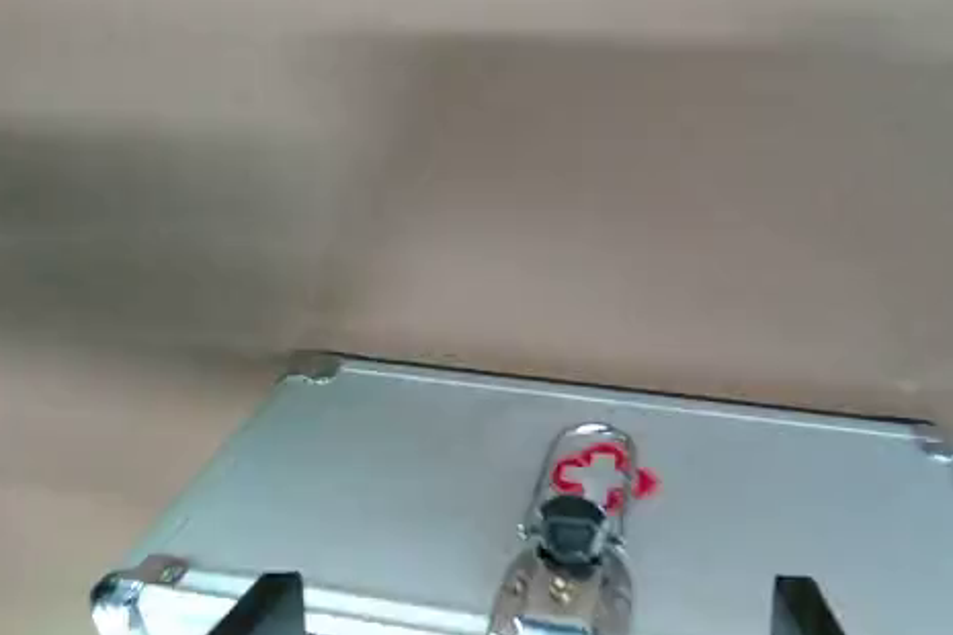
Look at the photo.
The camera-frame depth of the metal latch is 19.6cm.
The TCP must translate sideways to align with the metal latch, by 0.3cm right.
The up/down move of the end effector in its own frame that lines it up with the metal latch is 1.8cm down.
